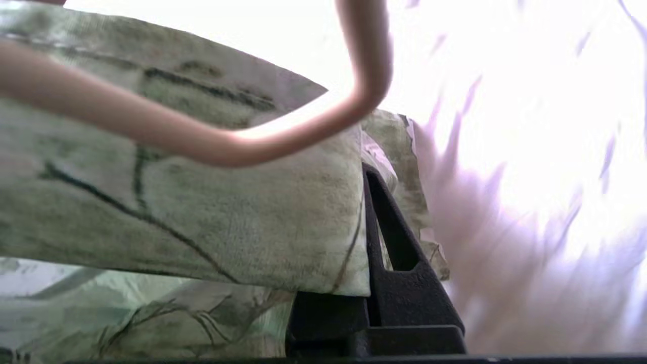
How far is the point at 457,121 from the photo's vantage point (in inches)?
12.10

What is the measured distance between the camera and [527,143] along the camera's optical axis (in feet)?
0.93

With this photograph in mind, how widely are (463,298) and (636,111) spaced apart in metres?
0.21

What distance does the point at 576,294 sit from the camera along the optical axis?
10.19 inches

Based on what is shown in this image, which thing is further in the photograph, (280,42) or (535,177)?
(280,42)

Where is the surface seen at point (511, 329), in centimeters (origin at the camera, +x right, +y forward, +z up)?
(16.2, 27.6, -12.6)

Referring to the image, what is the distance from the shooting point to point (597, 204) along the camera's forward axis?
25.7 cm

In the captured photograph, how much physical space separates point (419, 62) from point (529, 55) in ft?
0.32

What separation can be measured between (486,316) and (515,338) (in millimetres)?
27

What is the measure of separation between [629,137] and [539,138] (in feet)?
0.20

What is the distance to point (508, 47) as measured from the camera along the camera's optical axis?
0.983 ft

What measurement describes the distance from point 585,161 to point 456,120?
4.25 inches

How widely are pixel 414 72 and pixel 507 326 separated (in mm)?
252

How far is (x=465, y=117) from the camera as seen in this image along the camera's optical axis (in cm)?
30.6

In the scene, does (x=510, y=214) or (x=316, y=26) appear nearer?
(x=510, y=214)

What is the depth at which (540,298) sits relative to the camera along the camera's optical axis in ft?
0.89

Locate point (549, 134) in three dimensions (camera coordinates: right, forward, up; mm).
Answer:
(195, 277, 42)

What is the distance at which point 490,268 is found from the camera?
0.948 ft

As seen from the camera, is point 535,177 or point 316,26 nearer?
point 535,177

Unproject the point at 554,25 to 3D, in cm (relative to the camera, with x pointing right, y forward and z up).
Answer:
(20.7, 28.6, 14.2)

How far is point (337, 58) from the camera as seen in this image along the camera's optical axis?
360mm
